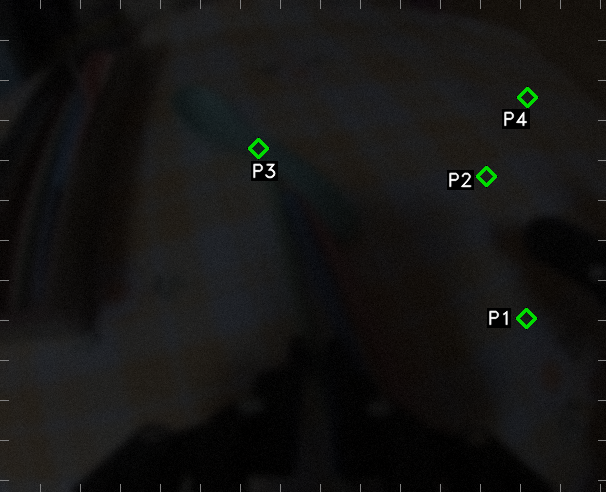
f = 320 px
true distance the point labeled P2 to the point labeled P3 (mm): 149
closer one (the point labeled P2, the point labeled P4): point labeled P2
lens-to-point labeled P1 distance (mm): 138
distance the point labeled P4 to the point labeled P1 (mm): 278
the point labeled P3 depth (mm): 175
